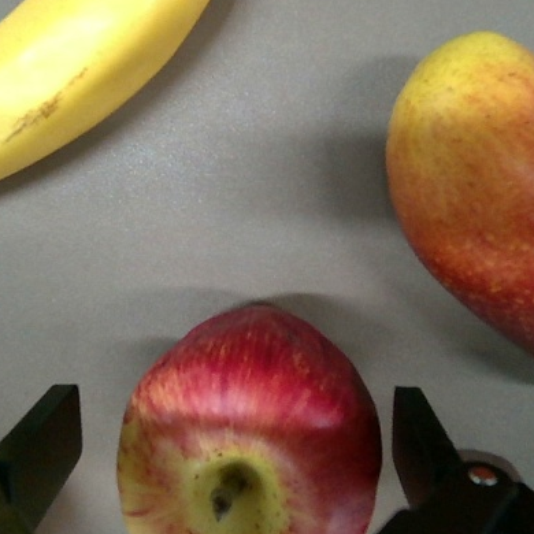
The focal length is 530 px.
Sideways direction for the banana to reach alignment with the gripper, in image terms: right.
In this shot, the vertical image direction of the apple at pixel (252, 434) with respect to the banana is down.
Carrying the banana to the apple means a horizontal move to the right in the frame.
